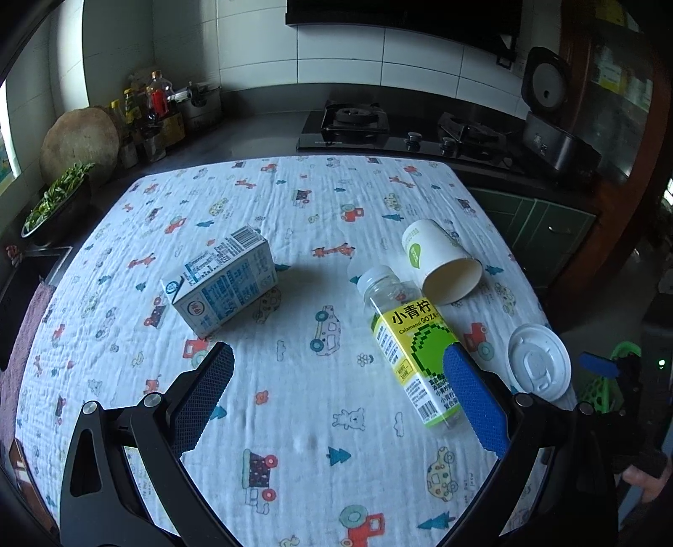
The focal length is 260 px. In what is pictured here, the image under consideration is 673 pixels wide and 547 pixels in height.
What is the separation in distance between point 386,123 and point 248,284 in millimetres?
668

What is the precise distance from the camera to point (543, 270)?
832 mm

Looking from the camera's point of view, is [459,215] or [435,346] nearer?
[435,346]

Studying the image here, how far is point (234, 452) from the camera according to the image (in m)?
0.16

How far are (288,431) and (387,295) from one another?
14.4cm

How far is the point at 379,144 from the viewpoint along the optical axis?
623 mm

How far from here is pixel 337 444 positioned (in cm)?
17.4

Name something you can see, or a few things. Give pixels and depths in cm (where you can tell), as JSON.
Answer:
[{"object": "blue-and-white milk carton", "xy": [223, 280], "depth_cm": 21.7}, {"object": "table", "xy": [295, 442], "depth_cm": 17.3}, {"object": "white plastic lid", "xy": [539, 366], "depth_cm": 20.5}, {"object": "clear plastic bottle", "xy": [414, 349]}, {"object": "tipped paper cup", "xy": [442, 263], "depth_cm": 22.9}]

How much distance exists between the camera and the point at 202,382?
0.08 metres

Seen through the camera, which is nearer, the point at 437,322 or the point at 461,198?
the point at 437,322

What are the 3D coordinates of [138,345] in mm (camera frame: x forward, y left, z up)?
(216, 223, -82)

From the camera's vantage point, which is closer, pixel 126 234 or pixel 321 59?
pixel 126 234

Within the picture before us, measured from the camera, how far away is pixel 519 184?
0.57m

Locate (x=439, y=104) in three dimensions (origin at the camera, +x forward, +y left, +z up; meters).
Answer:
(0.850, -0.414, 0.691)

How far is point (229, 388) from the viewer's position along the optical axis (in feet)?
0.66

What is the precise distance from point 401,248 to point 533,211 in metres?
0.62

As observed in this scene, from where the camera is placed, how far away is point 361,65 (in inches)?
30.06

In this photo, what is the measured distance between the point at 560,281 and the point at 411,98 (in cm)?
103.5
